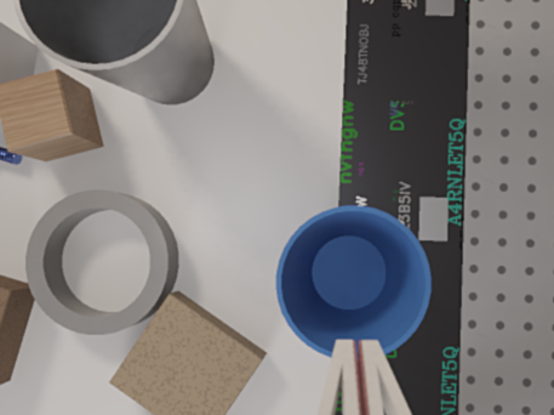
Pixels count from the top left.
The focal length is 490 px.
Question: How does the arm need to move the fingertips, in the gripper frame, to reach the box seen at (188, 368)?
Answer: Left: 0.100 m / down: 0.166 m / forward: 0.166 m

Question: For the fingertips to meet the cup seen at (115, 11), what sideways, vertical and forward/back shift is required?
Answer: Left: 0.147 m / up: 0.052 m / forward: 0.273 m

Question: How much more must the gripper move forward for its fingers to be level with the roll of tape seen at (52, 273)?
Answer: 0.207 m

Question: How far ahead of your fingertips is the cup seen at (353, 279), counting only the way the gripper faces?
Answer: 0.207 m

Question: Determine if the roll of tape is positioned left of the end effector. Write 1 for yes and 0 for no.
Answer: 1

